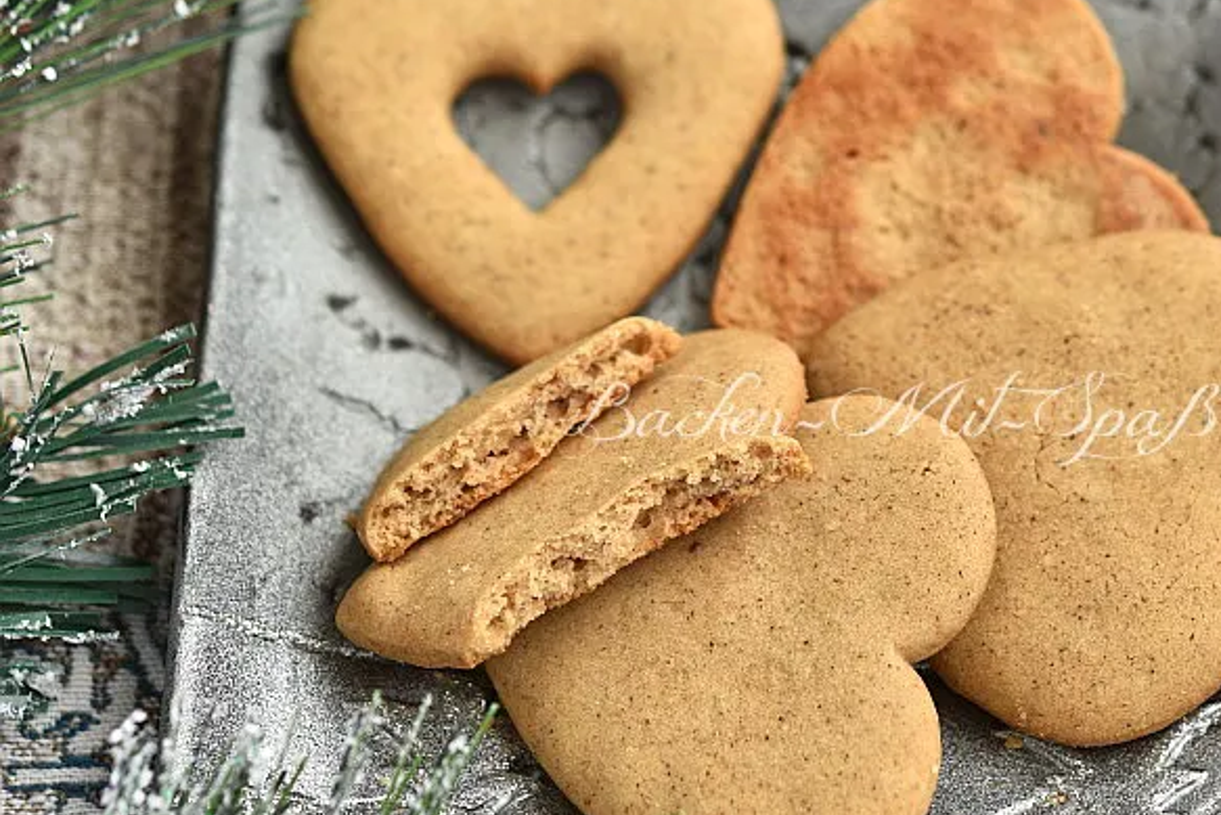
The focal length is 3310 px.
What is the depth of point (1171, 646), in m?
0.382
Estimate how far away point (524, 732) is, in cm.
37.9
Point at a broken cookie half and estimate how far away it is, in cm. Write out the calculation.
Pixel: (591, 501)
Edge pixels: (354, 644), (801, 369)
Size in pixels = sqrt((801 - 354)^2 + (644 - 369)^2) = 525 px
True size: about 6.0 cm
Depth = focal length * true size / size in pixels = 3310 * 6.0 / 525 = 37.8 cm
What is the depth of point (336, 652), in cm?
38.9
